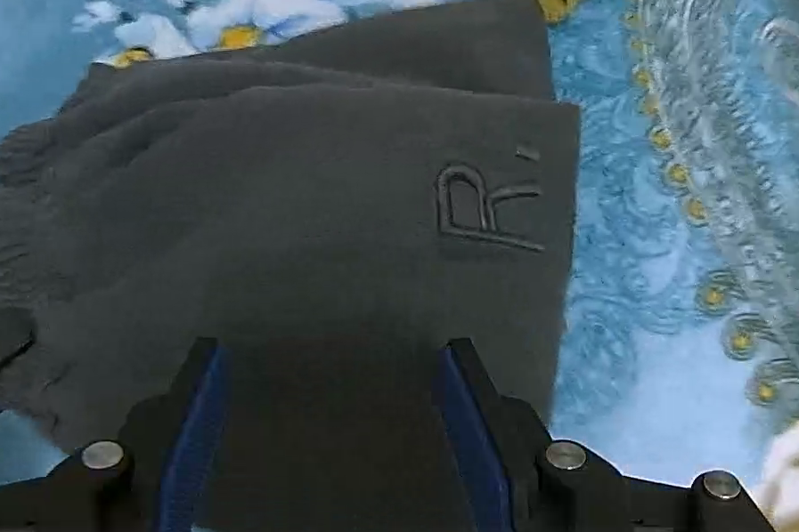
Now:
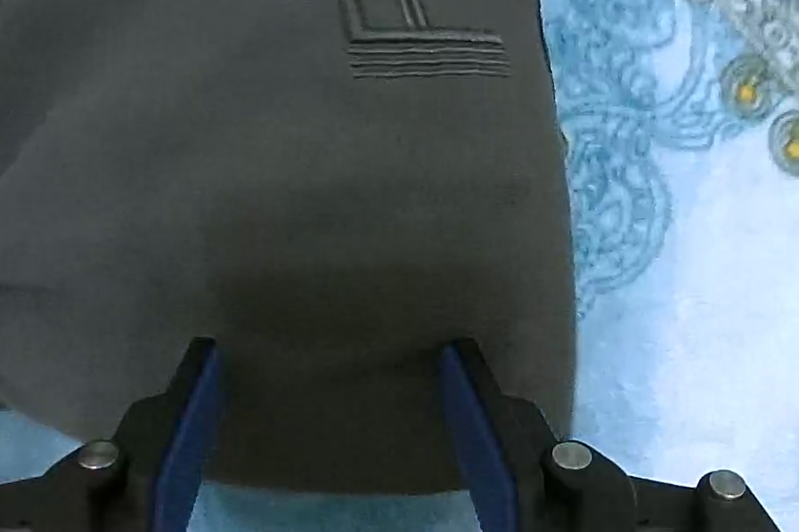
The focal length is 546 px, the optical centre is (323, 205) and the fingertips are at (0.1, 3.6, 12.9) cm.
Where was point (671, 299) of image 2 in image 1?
[624, 434]
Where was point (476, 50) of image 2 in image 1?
[524, 252]
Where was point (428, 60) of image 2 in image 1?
[490, 254]
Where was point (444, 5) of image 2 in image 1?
[509, 215]
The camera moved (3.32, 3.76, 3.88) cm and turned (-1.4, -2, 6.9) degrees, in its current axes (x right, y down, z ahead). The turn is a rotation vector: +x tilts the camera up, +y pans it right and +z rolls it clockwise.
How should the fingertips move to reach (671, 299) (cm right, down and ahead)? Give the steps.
In image 1: (624, 434)
Lens distortion: too large to triangulate
Depth by eye ≈ 15.9 cm
Right of the camera ≈ 12.0 cm
Down from the camera ≈ 3.2 cm
Offset = (right, down, depth) - fingertips = (12.0, 3.2, 15.9) - (0.1, 3.6, 12.9) = (11.9, -0.4, 3.0) cm
Would the fingertips close on that exact spot? no
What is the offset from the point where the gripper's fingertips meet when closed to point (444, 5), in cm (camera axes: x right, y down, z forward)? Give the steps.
In image 1: (509, 215)
Lens distortion: too large to triangulate
Depth by eye ≈ 14.2 cm
Right of the camera ≈ 3.4 cm
Down from the camera ≈ -5.6 cm
Offset = (right, down, depth) - fingertips = (3.4, -5.6, 14.2) - (0.1, 3.6, 12.9) = (3.3, -9.2, 1.3) cm
Would the fingertips close on that exact spot? no
